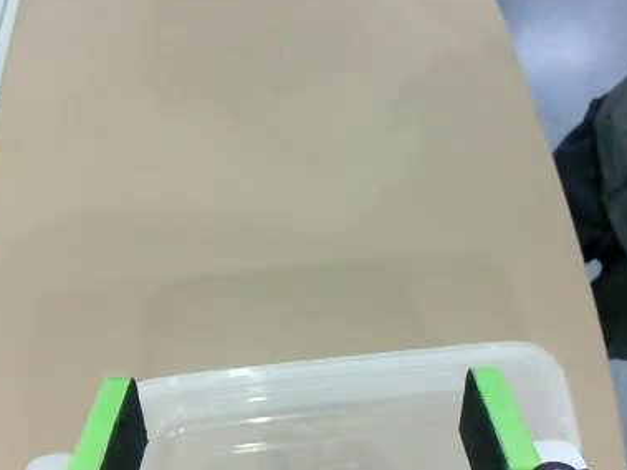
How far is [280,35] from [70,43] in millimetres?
251

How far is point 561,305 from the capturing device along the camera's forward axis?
1.746 ft

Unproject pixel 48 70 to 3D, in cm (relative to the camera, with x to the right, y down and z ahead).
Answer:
(-30.6, -19.0, 63.4)

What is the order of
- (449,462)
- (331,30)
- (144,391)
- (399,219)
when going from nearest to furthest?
(144,391)
(449,462)
(399,219)
(331,30)

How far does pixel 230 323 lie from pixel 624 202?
490mm

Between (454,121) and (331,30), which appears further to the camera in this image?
(331,30)

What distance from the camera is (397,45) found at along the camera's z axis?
0.648 meters

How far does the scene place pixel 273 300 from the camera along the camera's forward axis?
1.745ft

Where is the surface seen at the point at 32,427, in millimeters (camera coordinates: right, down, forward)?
(-250, 174, 479)

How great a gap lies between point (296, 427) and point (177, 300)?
155mm

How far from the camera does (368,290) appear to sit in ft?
1.761

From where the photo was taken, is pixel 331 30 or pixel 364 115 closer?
pixel 364 115

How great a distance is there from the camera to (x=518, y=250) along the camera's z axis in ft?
1.815

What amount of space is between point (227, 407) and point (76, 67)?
0.425m

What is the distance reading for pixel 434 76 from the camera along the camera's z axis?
0.632 meters

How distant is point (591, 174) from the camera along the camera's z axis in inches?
29.90

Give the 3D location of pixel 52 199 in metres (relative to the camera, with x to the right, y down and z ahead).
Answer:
(-0.263, -0.035, 0.569)

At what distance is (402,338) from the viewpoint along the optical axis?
519mm

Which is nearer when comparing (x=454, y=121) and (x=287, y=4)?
(x=454, y=121)

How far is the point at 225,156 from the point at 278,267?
0.129 metres

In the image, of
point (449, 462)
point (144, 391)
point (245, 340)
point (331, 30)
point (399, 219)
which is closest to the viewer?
point (144, 391)

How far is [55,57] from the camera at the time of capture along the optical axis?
64.1cm

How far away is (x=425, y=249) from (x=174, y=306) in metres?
0.236
